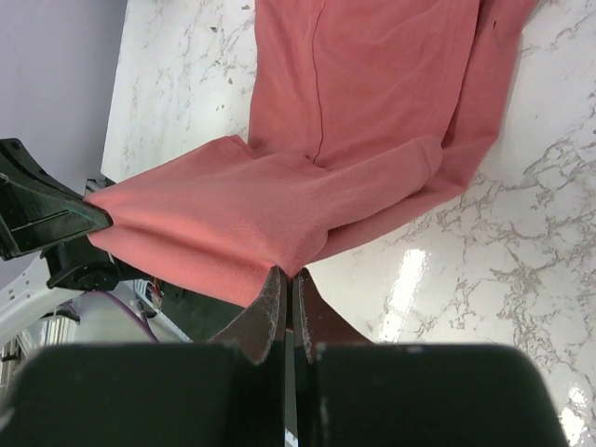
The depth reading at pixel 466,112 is 28.5 centimeters.
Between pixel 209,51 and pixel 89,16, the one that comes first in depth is pixel 209,51.
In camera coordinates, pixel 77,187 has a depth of 76.1 centimeters.
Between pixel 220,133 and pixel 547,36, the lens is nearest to pixel 547,36.
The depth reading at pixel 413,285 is 32.1 centimeters.
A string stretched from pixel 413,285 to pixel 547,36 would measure 21.3 centimeters.
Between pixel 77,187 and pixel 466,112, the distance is 76.2 centimeters.
